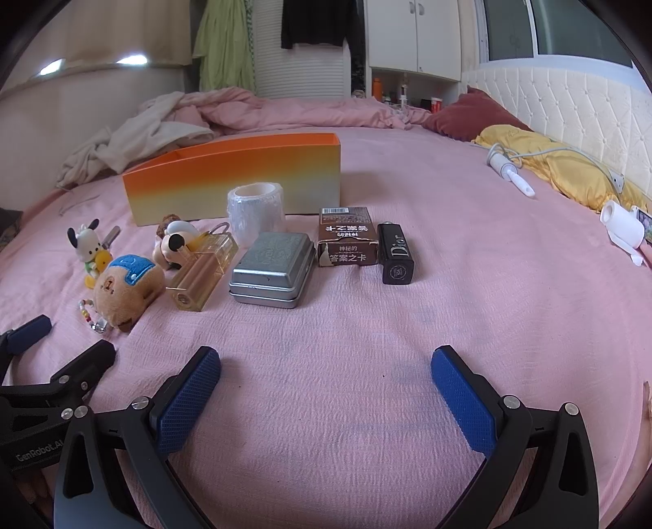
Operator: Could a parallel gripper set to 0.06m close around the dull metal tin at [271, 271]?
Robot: yes
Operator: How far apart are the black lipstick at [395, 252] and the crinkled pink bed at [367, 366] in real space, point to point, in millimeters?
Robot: 72mm
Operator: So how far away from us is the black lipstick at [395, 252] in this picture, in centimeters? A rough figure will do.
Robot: 14cm
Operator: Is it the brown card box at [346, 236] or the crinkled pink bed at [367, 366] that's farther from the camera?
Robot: the brown card box
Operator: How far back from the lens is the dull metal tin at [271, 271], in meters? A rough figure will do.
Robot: 0.13m
